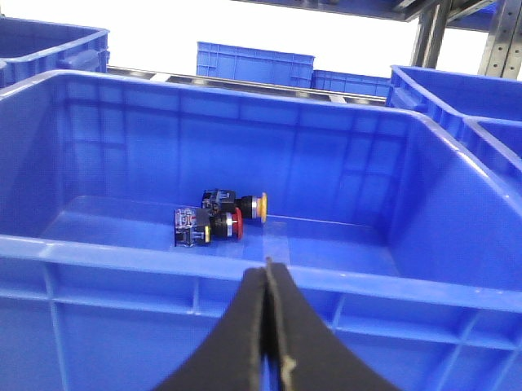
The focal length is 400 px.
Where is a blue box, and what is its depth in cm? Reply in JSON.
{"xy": [26, 60], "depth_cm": 48.6}
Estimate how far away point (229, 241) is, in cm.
47.6
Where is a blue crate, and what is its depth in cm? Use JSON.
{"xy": [236, 63], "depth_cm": 148.5}
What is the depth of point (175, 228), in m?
0.45
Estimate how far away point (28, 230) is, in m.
0.42
